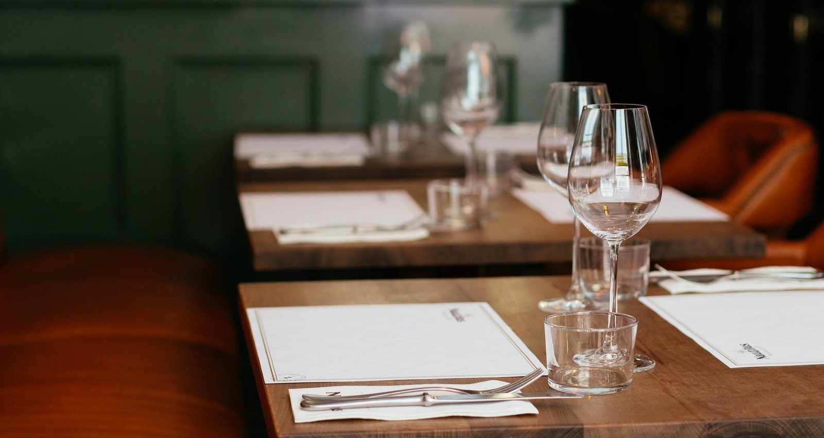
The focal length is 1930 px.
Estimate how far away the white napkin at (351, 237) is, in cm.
227.6
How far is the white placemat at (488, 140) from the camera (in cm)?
376.5
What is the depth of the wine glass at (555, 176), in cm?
201.3
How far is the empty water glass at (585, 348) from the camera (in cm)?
167.1
